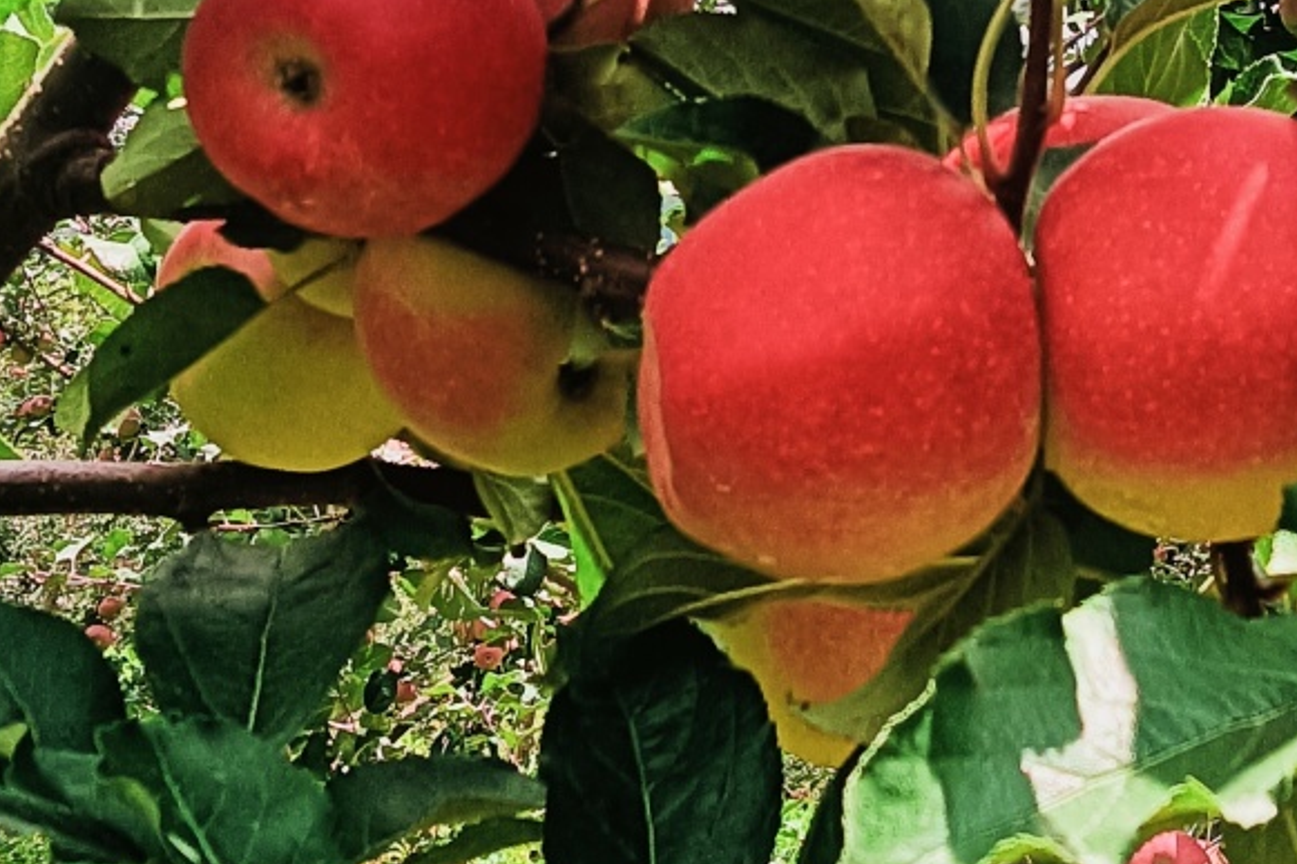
Between the small reddish fruit at column 364, row 65 and the green leaf at column 1094, row 740, the one more in the foreground is the green leaf.
Between the point at column 769, row 498 and the point at column 934, row 782, the object deeper in the scene is the point at column 769, row 498.
The image puts the point at column 974, row 728 at a depth of 389 mm.
The direct distance between the small reddish fruit at column 364, row 65 and the green leaf at column 1094, row 740 works out to 222 mm.
The camera sees the point at column 1150, row 764 at a depth of 387 mm.
The point at column 1150, row 764 lies at a distance from the point at column 974, row 728 of about 25 mm.
